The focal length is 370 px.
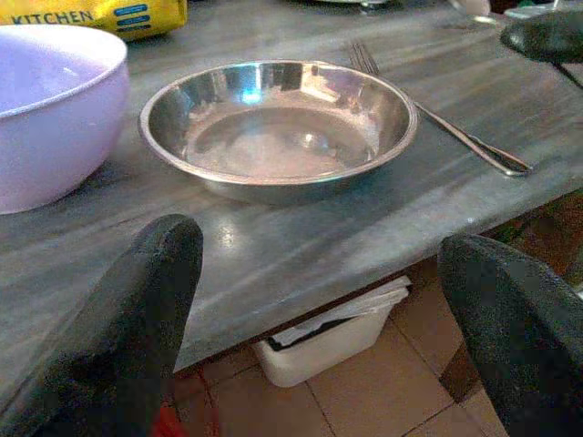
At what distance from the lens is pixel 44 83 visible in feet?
0.723

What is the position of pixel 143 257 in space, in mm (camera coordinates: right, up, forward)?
(-30, -8, 74)

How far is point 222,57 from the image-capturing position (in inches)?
14.33

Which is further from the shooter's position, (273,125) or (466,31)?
(466,31)

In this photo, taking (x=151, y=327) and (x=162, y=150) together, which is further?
(x=162, y=150)

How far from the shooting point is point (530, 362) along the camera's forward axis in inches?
2.56

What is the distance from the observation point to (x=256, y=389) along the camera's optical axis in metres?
0.844

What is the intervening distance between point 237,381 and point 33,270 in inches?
30.85

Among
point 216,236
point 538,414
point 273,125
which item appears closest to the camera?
point 538,414

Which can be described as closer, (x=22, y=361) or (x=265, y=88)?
(x=22, y=361)

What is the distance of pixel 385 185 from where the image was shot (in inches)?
8.16

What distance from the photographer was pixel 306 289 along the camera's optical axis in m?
0.160

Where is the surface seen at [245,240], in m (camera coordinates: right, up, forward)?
(-0.023, -0.011, 0.176)

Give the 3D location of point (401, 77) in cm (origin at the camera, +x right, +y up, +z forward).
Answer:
(9.4, 12.2, 32.2)

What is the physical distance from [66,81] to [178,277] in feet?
0.659

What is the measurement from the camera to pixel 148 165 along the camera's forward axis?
21.9 centimetres

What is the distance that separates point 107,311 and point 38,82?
0.729ft

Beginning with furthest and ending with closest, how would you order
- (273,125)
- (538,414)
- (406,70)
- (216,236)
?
1. (406,70)
2. (273,125)
3. (216,236)
4. (538,414)

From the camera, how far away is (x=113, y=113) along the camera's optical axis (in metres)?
0.174

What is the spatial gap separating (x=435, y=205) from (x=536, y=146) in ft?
0.326

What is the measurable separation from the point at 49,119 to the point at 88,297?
0.112 meters

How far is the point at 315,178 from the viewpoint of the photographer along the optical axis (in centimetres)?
16.9

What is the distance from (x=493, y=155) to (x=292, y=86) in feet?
0.464
